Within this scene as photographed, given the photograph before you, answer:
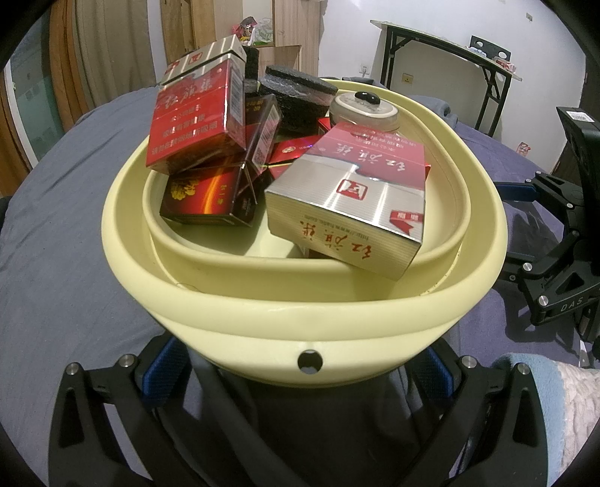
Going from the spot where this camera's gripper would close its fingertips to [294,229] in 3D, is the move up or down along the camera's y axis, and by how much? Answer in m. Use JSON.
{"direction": "up", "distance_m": 0.041}

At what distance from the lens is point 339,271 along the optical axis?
3.15 inches

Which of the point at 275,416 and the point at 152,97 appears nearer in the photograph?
the point at 275,416

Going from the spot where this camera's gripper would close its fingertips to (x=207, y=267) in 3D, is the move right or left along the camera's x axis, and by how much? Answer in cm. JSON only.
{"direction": "left", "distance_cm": 3.4}

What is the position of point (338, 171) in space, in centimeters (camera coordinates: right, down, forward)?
(1.6, -2.9, 8.4)

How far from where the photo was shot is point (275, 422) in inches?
3.09

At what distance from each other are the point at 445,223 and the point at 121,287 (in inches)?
8.18

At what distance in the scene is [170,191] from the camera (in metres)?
0.11

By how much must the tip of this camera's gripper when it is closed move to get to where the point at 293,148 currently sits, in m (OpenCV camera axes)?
(-0.002, -0.095, 0.002)

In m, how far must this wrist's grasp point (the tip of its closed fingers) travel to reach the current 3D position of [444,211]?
0.12

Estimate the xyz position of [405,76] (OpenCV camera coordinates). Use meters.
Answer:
(0.954, -1.500, 1.451)

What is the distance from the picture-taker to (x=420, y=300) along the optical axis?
0.204 ft

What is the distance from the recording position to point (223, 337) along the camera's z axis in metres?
0.06

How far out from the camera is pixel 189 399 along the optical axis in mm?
80

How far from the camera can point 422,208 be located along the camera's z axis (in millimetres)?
72

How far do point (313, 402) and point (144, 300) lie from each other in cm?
8.0

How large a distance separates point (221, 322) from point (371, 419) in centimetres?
8.1

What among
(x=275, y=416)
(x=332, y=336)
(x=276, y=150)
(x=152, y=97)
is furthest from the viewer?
(x=152, y=97)

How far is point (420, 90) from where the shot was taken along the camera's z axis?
1.49m

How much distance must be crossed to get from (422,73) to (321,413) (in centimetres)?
230.9

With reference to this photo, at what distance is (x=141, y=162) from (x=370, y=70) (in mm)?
2193

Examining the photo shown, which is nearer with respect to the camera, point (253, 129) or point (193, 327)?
point (193, 327)

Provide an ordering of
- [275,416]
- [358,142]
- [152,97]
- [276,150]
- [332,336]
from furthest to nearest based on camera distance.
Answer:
[152,97], [276,150], [358,142], [275,416], [332,336]

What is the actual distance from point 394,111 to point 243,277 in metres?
0.13

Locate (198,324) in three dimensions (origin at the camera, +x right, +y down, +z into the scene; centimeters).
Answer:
(-2.9, 2.3, 6.1)

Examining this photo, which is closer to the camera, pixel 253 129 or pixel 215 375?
pixel 215 375

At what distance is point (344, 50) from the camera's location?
1450mm
